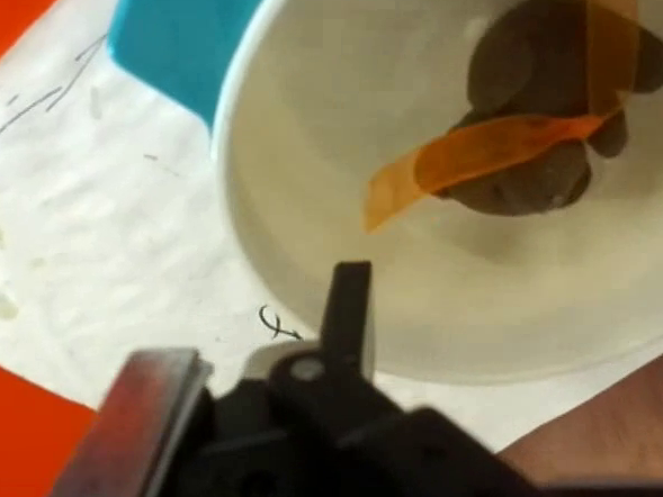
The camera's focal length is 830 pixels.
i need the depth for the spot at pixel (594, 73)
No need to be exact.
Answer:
approx. 0.20 metres
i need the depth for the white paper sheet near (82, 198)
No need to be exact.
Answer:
approx. 0.23 metres
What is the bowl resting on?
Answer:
A white paper sheet
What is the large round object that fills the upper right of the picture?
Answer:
It is a white or cream-coloured bowl.
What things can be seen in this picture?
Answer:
White bowl, orange strip, brown shape, white paper, teal object, black gripper, some skin
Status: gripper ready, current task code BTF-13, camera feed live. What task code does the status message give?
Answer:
The task code is BTF-13.
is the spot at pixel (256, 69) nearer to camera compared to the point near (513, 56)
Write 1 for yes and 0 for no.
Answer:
1
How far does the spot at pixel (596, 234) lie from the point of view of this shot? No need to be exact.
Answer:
approx. 0.21 metres
